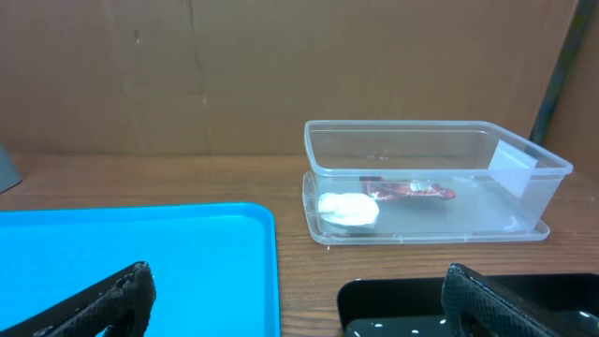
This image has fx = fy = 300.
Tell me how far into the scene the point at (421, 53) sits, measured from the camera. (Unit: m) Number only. 0.553
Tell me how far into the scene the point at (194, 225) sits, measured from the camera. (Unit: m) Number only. 0.416
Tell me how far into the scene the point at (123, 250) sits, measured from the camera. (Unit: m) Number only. 0.368
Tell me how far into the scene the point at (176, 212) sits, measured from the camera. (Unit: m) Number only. 0.429
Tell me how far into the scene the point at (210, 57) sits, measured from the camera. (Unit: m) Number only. 0.547
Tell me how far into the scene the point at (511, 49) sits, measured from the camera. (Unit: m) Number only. 0.552
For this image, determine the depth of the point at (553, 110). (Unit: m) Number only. 0.609
